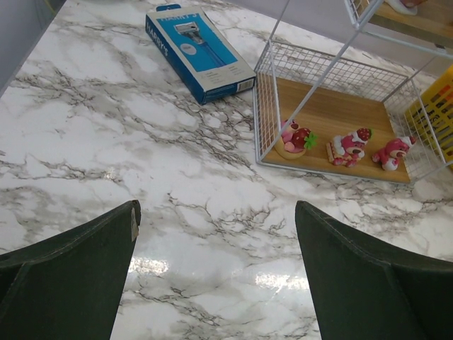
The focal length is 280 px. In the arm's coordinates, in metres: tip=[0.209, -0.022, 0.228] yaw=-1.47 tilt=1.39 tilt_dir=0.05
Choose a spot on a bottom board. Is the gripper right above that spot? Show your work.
Bottom board: pixel (333, 113)
Going straight down, the gripper lands at: (171, 274)
Offset right in the picture: about 0.272 m
Offset up in the picture: about 0.299 m
Picture right, in the arm's axes = (cos(yaw), sin(yaw)) = (cos(-1.47), sin(-1.47)) = (0.101, -0.995)
Picture up, in the arm's axes = (-sin(yaw), cos(yaw)) = (0.995, 0.101)
Move = offset right * picture right + offset up * picture up = 0.272 * (0.101, -0.995) + 0.299 * (0.995, 0.101) = (0.325, -0.240) m
Goal = tip + move = (0.209, -0.022) + (0.325, -0.240) = (0.534, -0.262) m
Distance to move = sqrt(0.325^2 + (-0.240)^2) = 0.404 m
Lined up (within 0.02 m)? 0.404 >= 0.02, so no
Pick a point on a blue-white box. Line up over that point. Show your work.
Blue-white box: pixel (198, 51)
Going straight down, the gripper lands at: (171, 274)
Offset right in the picture: about 0.007 m
Offset up in the picture: about 0.359 m
Picture right, in the arm's axes = (cos(yaw), sin(yaw)) = (cos(-1.47), sin(-1.47)) = (0.101, -0.995)
Picture up, in the arm's axes = (-sin(yaw), cos(yaw)) = (0.995, 0.101)
Move = offset right * picture right + offset up * picture up = 0.007 * (0.101, -0.995) + 0.359 * (0.995, 0.101) = (0.358, 0.029) m
Goal = tip + move = (0.209, -0.022) + (0.358, 0.029) = (0.567, 0.007) m
Distance to move = sqrt(0.358^2 + 0.029^2) = 0.359 m
Lined up already (within 0.02 m)? 0.359 >= 0.02, so no
